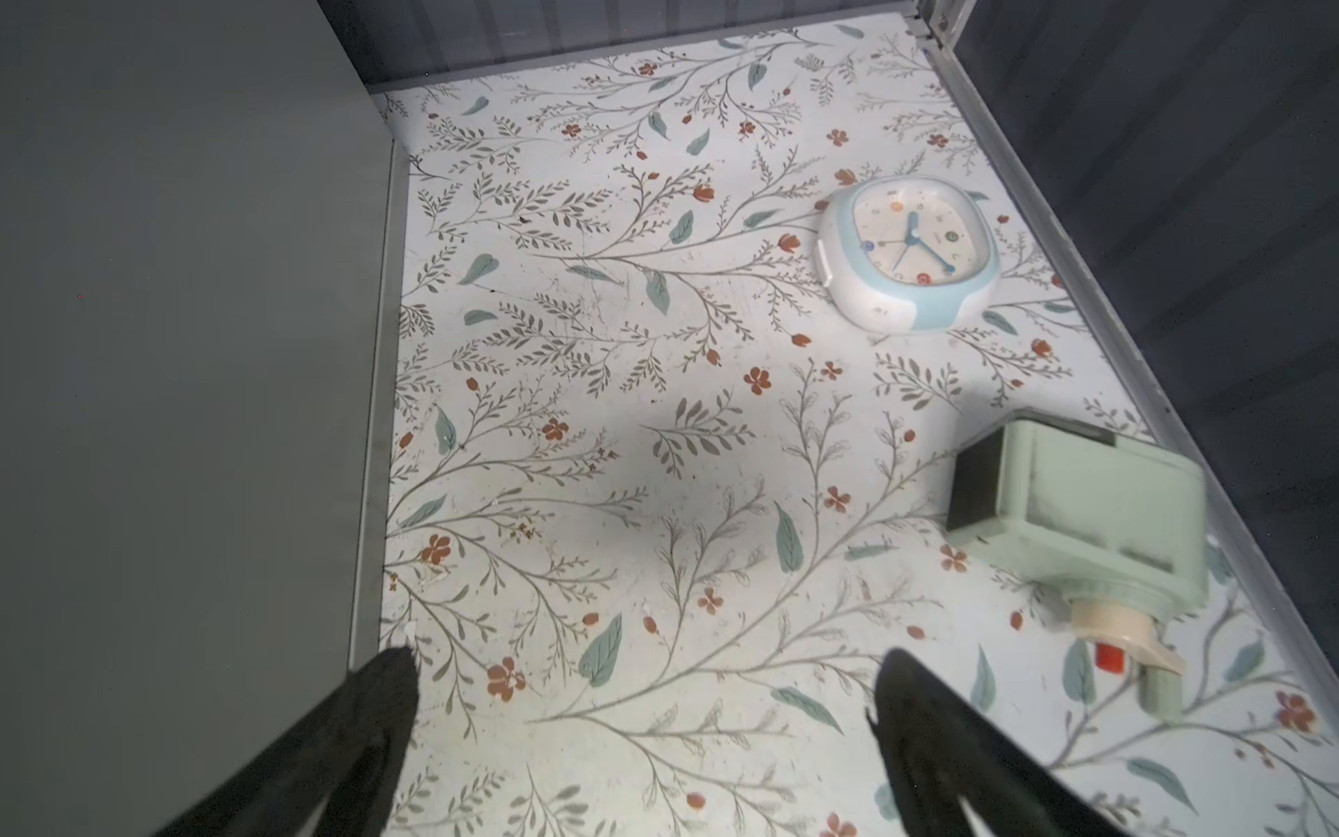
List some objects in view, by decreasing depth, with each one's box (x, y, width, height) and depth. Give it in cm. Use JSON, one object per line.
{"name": "white alarm clock", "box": [815, 175, 184, 159], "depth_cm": 28.8}
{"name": "light green pump bottle", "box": [946, 411, 262, 310], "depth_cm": 19.5}

